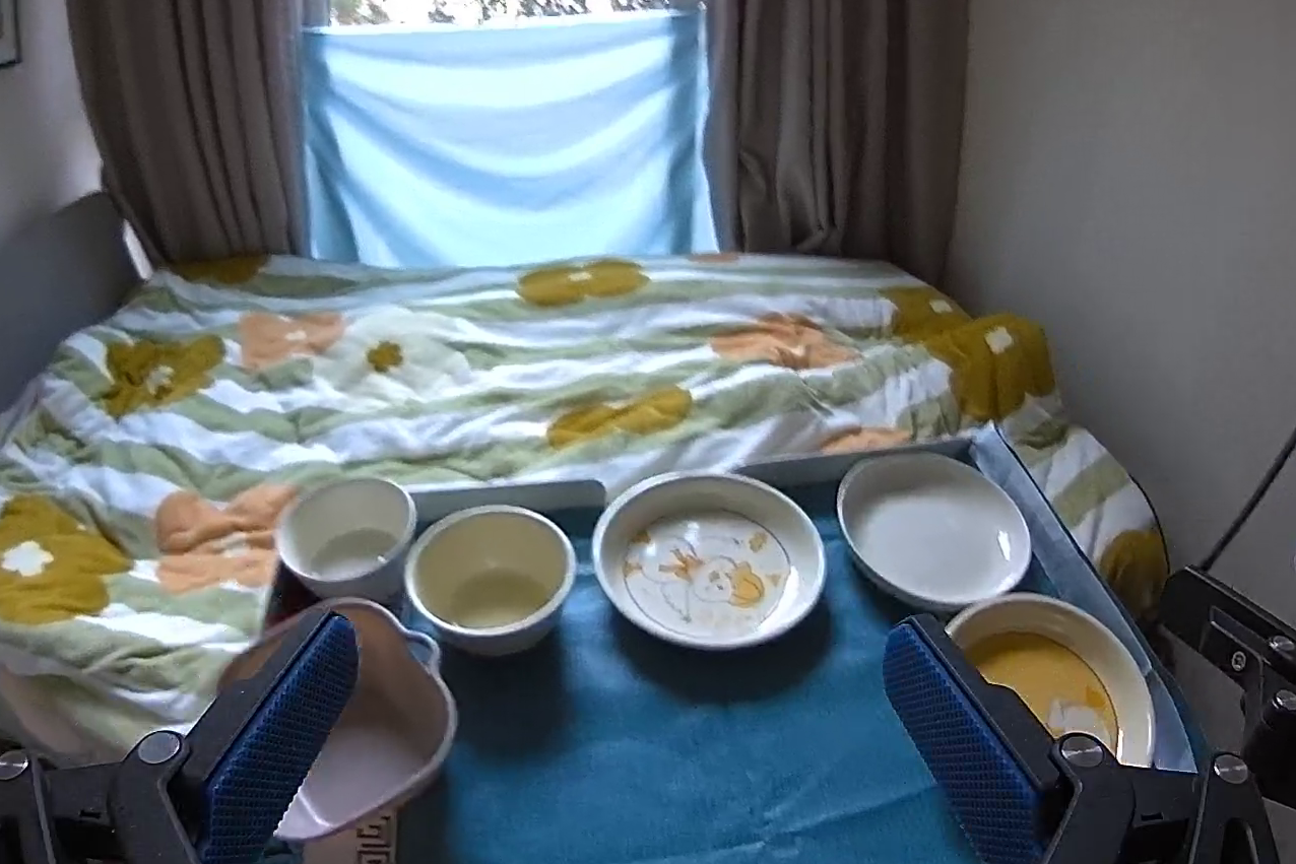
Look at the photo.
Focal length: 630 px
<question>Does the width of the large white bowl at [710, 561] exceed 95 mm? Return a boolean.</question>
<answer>True</answer>
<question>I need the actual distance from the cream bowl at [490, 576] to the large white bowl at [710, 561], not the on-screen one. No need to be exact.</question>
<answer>161 mm</answer>
